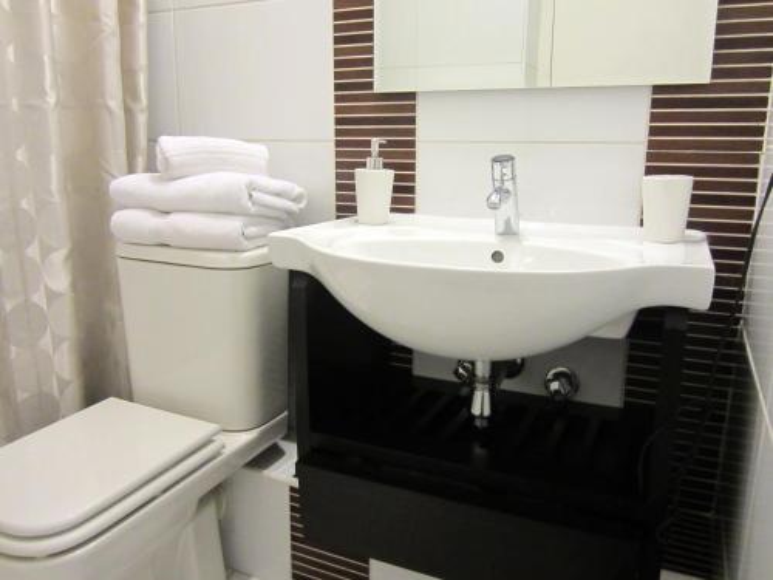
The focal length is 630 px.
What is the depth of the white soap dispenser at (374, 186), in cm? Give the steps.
Endpoints: (373, 138), (373, 225)
Actual span ≈ 16.7 cm
Span in pixels = 225 - 138 = 87 px
Depth = focal length × actual span / span in pixels = 630 × 16.7 / 87 = 120.9 cm
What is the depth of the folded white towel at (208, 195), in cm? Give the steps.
Endpoints: (109, 187), (307, 197)
Actual span ≈ 37.7 cm
Span in pixels = √((307 - 109)² + (197 - 187)²) = 198 px
Depth = focal length × actual span / span in pixels = 630 × 37.7 / 198 = 120.0 cm
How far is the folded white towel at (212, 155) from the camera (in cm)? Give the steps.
Endpoints: (155, 157), (268, 157)
Actual span ≈ 22.2 cm
Span in pixels = 268 - 155 = 113 px
Depth = focal length × actual span / span in pixels = 630 × 22.2 / 113 = 123.8 cm
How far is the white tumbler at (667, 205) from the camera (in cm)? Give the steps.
Endpoints: (667, 175), (667, 243)
Actual span ≈ 10.5 cm
Span in pixels = 243 - 175 = 68 px
Depth = focal length × actual span / span in pixels = 630 × 10.5 / 68 = 97.3 cm
